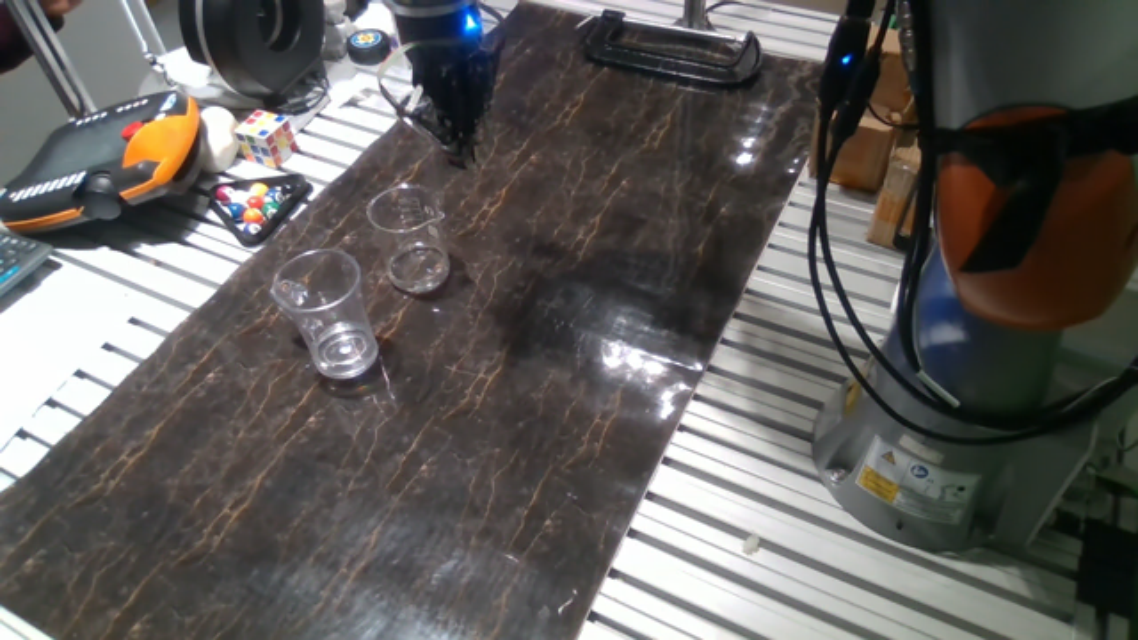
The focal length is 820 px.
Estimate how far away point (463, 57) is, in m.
0.73
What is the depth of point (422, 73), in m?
0.74
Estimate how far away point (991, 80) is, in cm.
46.3
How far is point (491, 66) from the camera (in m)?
0.81
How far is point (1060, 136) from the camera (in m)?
0.45
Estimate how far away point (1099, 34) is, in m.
0.43
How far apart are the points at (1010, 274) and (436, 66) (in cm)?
50.0
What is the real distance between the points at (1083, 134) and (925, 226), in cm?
10.6
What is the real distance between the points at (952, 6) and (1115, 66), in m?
0.09
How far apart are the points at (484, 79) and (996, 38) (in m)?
0.49
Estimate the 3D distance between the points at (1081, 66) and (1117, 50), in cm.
1.8
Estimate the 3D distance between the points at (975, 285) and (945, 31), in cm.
15.4
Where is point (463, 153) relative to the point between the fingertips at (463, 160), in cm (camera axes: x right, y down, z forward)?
0.3, -0.3, -2.2
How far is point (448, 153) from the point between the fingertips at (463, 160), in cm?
2.7
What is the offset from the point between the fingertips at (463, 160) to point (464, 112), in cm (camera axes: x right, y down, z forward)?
0.5, -4.2, -2.9
